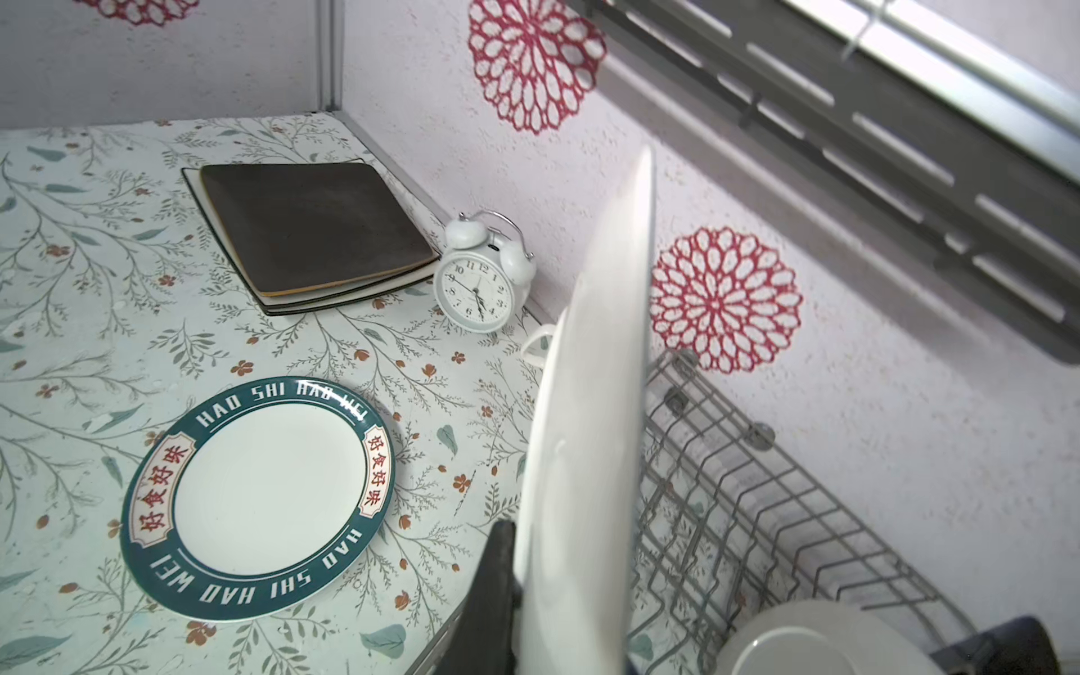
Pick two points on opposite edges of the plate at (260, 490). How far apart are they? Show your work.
Actual span ≈ 18.3 cm
Opposite edges: (205, 401), (310, 595)
Span in pixels = √((310 - 205)² + (595 - 401)²) = 221 px
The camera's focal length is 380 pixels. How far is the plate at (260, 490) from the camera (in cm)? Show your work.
Distance = focal length × actual span / span in pixels = 380 × 18.3 / 221 = 31.5 cm
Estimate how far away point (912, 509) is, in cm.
40.7
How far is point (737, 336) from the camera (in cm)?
45.0
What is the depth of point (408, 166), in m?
0.677
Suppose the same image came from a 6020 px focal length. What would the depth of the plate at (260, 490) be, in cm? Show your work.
Distance = focal length × actual span / span in pixels = 6020 × 18.3 / 221 = 498.5 cm
